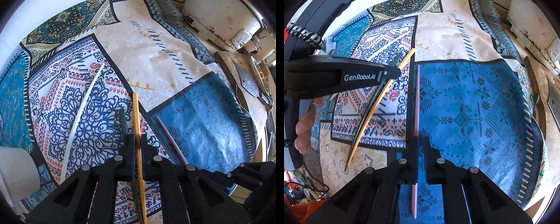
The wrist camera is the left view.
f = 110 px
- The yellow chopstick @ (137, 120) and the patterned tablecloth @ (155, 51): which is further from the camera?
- I think the patterned tablecloth.
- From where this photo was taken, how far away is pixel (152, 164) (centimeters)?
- Roughly 7.1 cm from the viewpoint.
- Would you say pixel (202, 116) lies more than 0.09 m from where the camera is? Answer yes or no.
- yes
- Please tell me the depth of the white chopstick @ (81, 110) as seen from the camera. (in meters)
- About 0.124 m.
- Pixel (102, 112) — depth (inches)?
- Looks like 5.1 in.
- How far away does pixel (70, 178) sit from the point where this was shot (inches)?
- The depth is 1.8 in.
